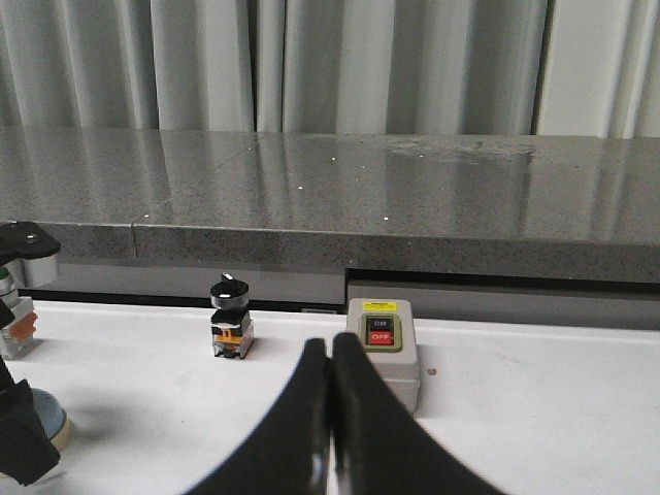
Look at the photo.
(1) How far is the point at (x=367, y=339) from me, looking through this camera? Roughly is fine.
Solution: 41 cm.
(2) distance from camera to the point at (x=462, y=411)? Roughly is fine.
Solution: 40 cm.
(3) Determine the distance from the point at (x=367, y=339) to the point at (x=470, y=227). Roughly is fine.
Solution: 19 cm.
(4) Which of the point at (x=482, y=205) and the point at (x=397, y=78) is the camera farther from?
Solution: The point at (x=397, y=78).
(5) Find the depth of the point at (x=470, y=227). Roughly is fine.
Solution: 52 cm.
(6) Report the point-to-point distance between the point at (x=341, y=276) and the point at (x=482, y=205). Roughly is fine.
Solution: 19 cm.
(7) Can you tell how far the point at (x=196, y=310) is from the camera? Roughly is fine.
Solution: 55 cm.
